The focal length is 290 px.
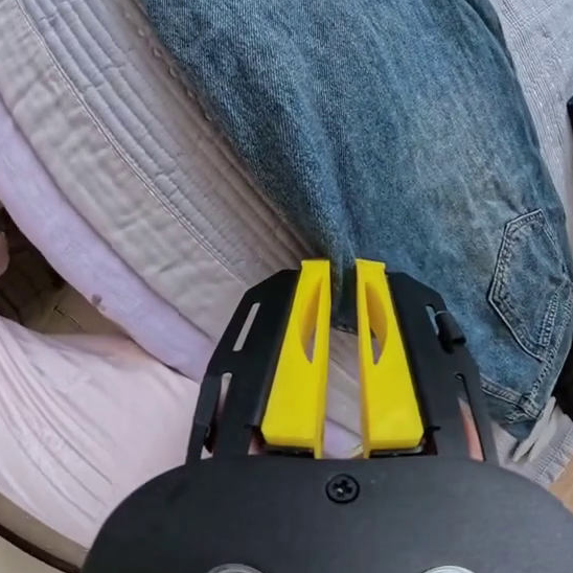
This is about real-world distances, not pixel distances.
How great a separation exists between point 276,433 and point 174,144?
0.522ft

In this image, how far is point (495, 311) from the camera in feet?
0.845

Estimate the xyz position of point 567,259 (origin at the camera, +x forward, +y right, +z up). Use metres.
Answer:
(0.267, 0.369, 0.028)

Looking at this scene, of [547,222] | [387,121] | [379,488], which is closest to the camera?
[379,488]

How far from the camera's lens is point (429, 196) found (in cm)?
20.6

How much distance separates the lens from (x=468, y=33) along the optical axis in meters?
0.168

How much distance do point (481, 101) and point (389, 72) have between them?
4.56 inches

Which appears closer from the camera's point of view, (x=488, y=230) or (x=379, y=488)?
(x=379, y=488)

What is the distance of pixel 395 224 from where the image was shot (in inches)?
8.08

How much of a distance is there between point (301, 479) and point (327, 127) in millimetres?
176

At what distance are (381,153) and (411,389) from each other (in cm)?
17.2

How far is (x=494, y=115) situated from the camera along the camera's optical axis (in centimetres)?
20.5

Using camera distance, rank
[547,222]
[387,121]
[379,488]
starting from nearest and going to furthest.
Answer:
[379,488] → [387,121] → [547,222]

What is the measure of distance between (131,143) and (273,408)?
163 mm

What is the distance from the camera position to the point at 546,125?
0.787 ft

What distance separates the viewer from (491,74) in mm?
188

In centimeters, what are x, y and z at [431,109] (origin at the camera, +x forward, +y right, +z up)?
(18.7, 11.2, 14.3)

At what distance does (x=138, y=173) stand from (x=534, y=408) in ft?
1.690

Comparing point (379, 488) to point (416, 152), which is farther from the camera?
point (416, 152)

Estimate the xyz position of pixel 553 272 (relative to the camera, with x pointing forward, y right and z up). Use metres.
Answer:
(0.265, 0.333, 0.011)

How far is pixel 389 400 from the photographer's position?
0.215ft

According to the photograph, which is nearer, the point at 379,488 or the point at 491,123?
the point at 379,488

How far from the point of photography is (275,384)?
74mm
